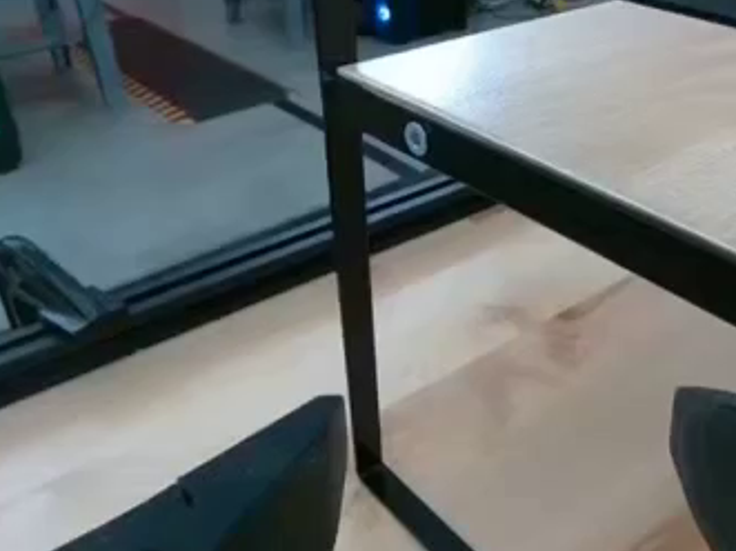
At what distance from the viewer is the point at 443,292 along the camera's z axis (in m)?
0.383

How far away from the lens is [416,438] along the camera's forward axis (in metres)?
0.299

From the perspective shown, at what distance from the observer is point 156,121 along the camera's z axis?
2762 millimetres

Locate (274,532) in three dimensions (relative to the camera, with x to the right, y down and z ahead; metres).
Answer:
(-0.010, 0.027, 0.076)

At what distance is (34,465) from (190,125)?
252.8 cm

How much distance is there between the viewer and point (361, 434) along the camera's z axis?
0.274 m

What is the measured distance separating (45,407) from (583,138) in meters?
0.285

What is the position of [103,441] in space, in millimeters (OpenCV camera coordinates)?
(-112, 71, 318)

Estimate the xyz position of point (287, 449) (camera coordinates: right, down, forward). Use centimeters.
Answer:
(-0.9, 2.0, 8.5)

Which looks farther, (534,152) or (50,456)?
(50,456)

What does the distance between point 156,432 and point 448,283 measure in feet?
0.542

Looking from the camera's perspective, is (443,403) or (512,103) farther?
(443,403)

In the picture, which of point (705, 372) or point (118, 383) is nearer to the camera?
point (705, 372)

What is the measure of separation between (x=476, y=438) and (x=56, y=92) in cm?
299.8

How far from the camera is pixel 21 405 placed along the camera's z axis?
13.41 inches

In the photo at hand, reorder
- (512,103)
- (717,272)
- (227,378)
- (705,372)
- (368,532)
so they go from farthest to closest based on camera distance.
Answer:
(227,378)
(705,372)
(368,532)
(512,103)
(717,272)

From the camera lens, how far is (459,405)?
12.22 inches

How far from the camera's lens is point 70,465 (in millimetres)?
305

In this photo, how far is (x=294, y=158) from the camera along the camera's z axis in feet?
7.847

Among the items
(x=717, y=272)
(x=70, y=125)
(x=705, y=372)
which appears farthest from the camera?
(x=70, y=125)

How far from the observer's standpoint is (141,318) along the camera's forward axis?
0.377m

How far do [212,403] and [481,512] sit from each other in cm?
13.6

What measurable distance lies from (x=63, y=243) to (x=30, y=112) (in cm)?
102.6
